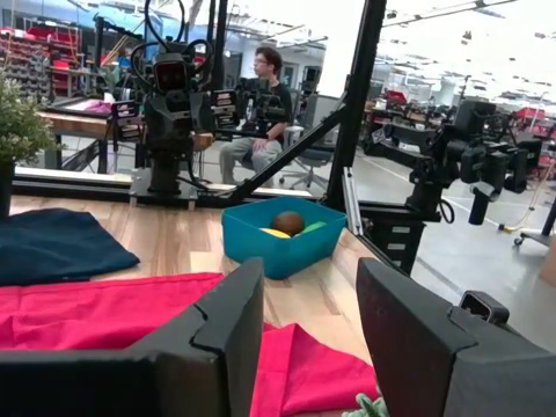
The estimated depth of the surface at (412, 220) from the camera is 87.9 centimeters.
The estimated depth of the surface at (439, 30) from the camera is 444.0 centimeters.
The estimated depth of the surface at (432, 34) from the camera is 448.1 centimeters.
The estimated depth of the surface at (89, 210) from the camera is 65.9 centimeters.
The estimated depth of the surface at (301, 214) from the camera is 67.1 centimeters.
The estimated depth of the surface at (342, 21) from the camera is 418.1 centimeters.
